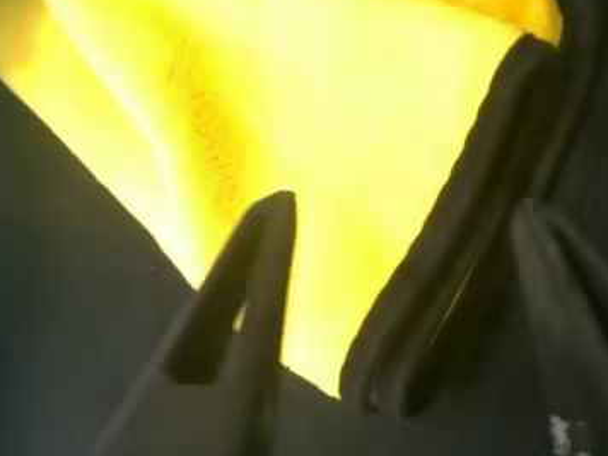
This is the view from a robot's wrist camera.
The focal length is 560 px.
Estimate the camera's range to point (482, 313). around 16.6 centimeters
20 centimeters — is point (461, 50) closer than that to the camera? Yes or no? yes
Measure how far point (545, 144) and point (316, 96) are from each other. around 7.4 centimeters
